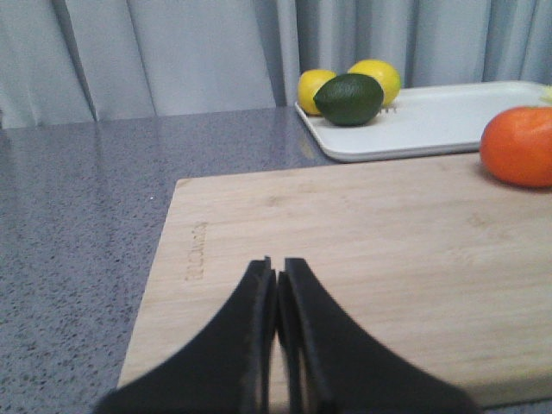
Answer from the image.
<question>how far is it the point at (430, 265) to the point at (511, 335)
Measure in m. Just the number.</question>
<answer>0.057</answer>
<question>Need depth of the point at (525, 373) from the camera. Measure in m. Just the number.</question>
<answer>0.171</answer>
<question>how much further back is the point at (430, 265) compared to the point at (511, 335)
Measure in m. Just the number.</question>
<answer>0.050</answer>
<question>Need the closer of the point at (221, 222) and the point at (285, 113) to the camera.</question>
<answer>point at (221, 222)</answer>
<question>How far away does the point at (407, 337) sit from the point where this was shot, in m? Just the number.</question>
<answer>0.190</answer>
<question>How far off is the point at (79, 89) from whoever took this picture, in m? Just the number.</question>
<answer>0.630</answer>
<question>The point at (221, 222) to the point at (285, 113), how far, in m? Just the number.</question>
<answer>0.377</answer>
